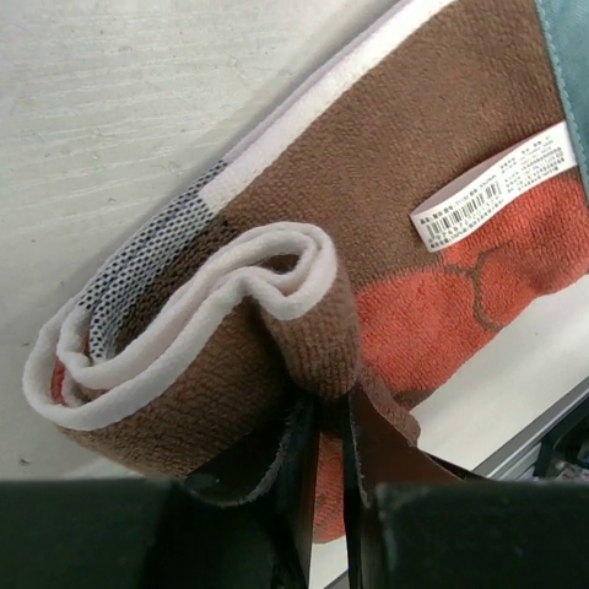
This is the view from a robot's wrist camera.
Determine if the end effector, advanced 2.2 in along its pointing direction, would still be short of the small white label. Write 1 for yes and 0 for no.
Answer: 0
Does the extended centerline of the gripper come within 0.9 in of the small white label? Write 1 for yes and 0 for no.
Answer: 0
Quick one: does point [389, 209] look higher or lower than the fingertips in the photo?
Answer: higher
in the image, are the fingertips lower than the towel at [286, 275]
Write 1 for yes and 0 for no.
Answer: 1
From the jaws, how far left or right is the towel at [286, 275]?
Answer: left by 0.3 in
